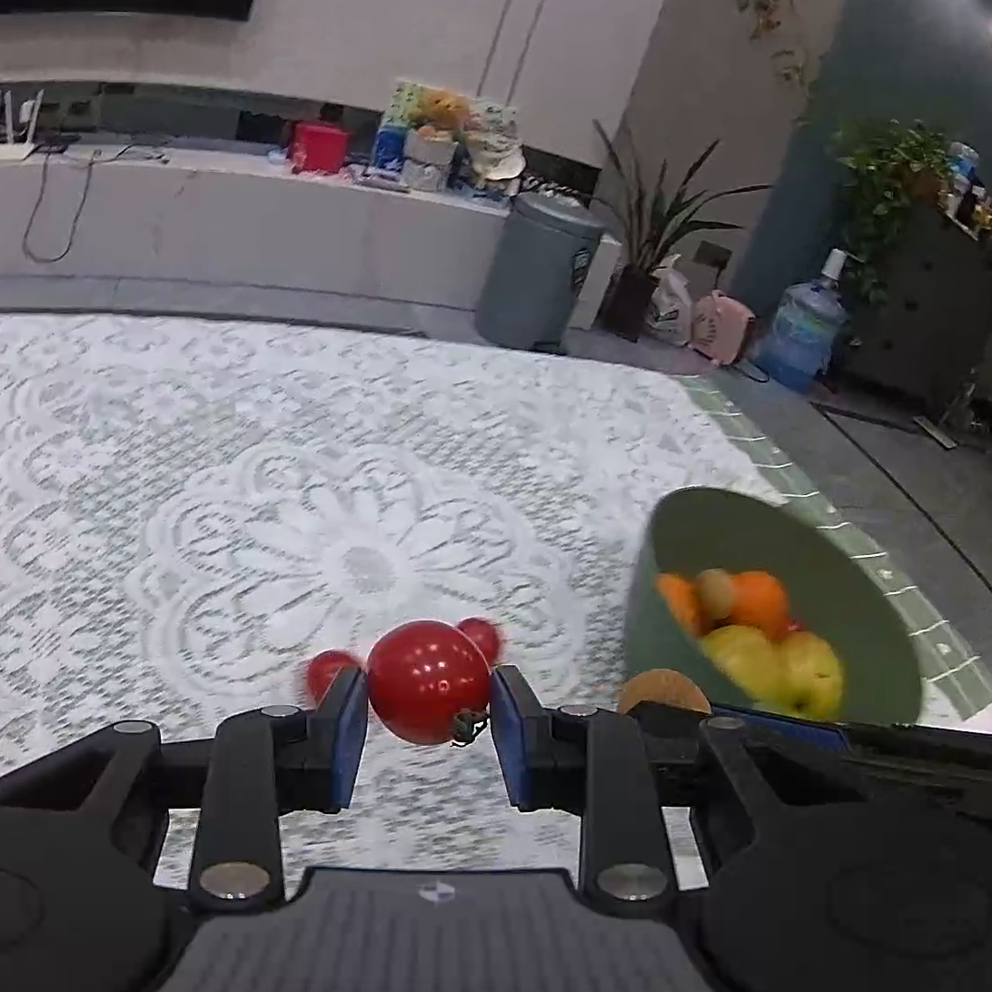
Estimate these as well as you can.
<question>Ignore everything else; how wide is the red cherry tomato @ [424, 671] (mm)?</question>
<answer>27 millimeters.</answer>
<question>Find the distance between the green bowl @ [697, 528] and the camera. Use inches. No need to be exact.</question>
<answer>16 inches.</answer>
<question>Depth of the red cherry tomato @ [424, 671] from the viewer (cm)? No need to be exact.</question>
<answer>15 centimeters.</answer>
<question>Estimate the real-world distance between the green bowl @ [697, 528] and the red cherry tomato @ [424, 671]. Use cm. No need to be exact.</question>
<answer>30 centimeters.</answer>
